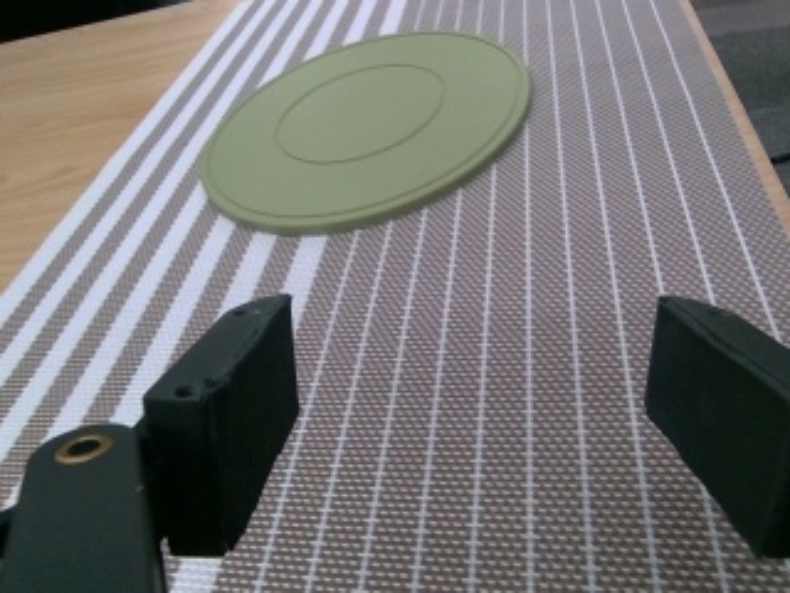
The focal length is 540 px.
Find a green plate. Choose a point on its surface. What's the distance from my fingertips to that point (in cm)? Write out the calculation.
Where the fingertips would meet: pixel (470, 327), depth ≈ 11.2 cm
Green plate: pixel (366, 132), depth ≈ 24.3 cm
Ahead = object depth − fingertip depth = 24.3 − 11.2 = 13.1 cm
Right of the fingertips ≈ -3.7 cm
Down from the fingertips ≈ -8.1 cm
Total distance = √(ahead² + right² + down²) = √(13.1² + (-3.7)² + (-8.1)²) = 15.8 cm
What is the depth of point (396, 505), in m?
0.13
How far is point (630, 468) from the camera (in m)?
0.13
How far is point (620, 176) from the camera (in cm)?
19.2
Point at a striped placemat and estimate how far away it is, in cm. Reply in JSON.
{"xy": [477, 475], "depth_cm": 13.3}
